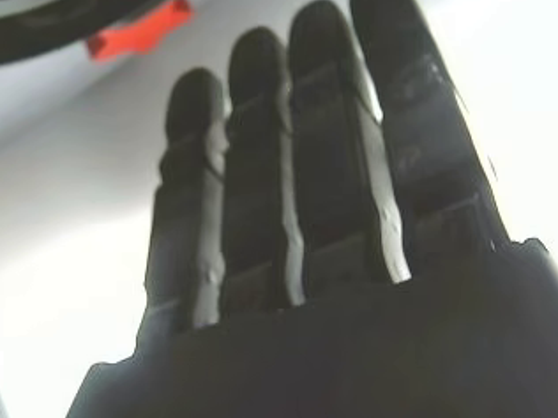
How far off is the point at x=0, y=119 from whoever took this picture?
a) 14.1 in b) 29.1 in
a
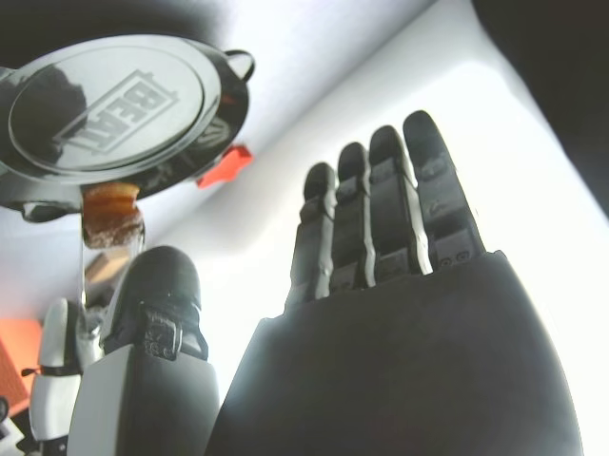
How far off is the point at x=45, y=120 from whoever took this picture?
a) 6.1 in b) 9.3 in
a
